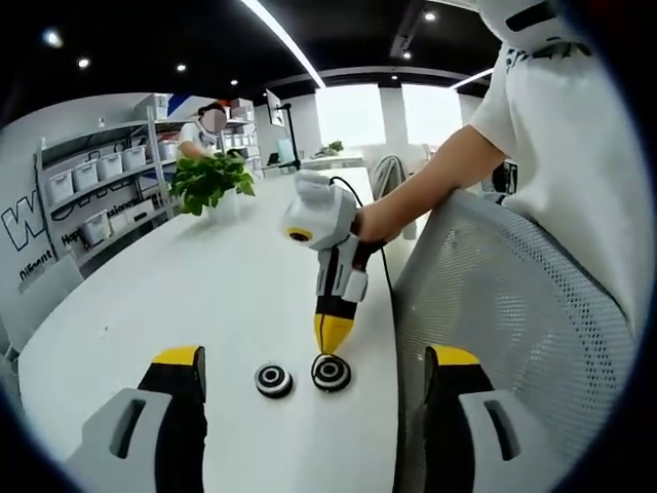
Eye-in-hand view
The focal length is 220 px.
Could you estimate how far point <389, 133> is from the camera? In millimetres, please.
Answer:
4885
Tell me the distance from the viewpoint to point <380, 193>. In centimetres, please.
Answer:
96.8
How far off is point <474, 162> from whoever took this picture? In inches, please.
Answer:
9.2
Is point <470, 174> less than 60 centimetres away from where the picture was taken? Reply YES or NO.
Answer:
YES
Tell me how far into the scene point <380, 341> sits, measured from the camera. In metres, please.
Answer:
0.264
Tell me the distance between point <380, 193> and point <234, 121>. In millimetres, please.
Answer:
3720
